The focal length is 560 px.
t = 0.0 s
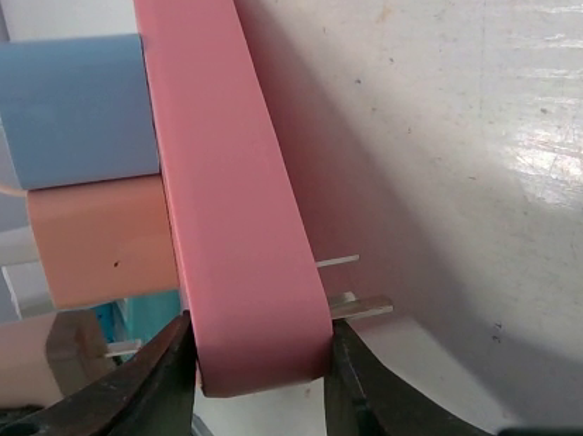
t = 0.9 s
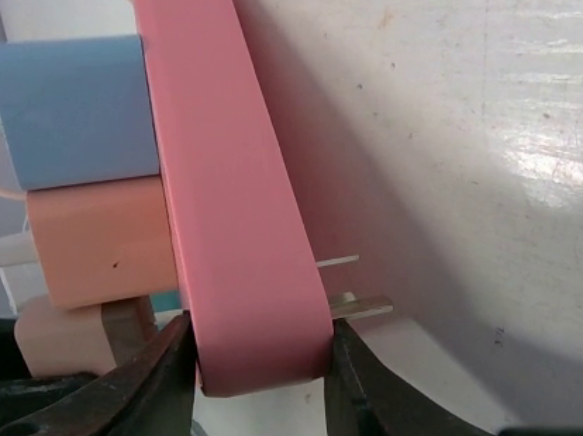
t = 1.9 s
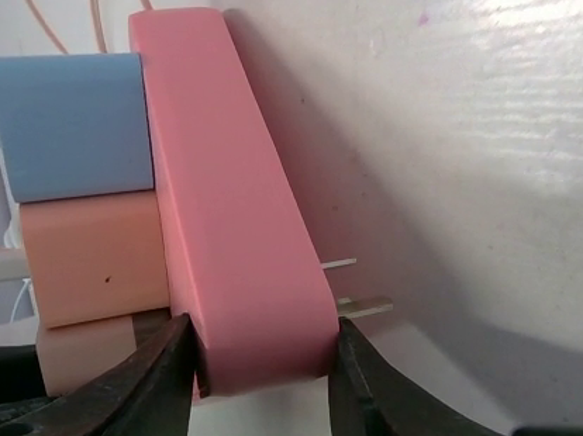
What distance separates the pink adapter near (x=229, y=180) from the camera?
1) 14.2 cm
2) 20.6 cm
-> 1)
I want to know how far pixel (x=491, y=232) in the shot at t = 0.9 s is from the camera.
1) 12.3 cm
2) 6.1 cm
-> 1)
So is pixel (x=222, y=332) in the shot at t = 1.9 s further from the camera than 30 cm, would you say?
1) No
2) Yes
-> 1)
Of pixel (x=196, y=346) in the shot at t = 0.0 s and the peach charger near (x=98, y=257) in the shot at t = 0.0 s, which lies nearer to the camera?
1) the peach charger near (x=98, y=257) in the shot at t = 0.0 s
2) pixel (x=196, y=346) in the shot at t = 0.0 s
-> 2)
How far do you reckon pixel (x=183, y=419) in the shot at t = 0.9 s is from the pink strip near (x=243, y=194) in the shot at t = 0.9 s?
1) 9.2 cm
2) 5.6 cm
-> 2)
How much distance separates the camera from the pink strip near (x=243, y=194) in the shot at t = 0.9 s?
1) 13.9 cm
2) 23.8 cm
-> 1)
